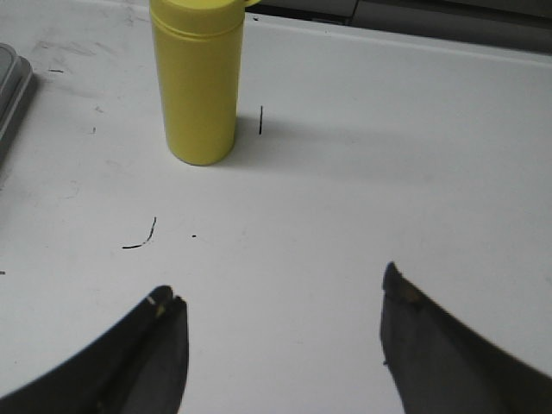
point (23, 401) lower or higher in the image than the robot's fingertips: lower
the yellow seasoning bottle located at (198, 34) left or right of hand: left
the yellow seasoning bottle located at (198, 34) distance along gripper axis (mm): 191
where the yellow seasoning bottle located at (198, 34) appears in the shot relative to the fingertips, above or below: above
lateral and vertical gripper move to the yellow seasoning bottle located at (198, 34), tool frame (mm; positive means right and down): -52, -73
